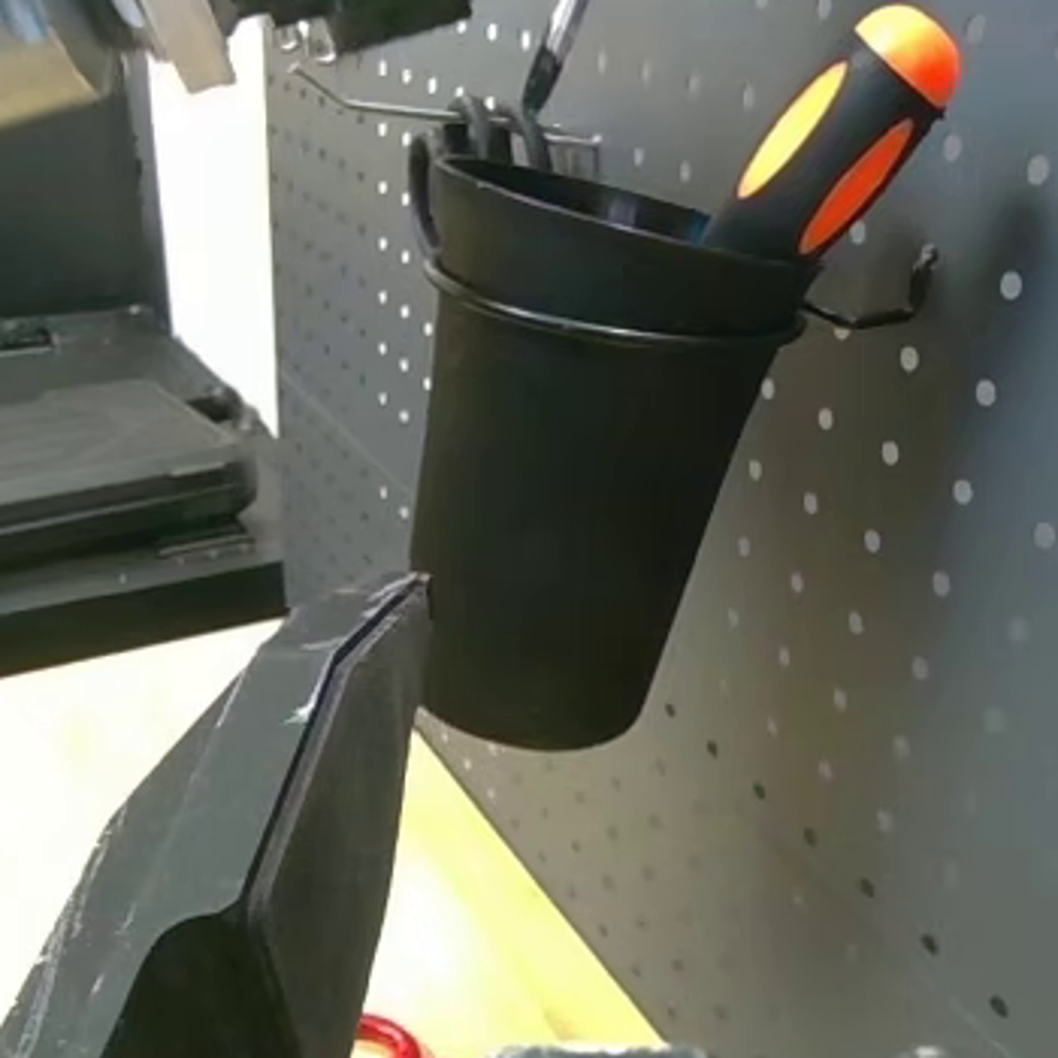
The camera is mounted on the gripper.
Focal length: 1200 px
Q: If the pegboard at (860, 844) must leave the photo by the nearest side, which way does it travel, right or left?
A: right
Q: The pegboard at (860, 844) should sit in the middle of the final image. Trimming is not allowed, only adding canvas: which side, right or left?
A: right
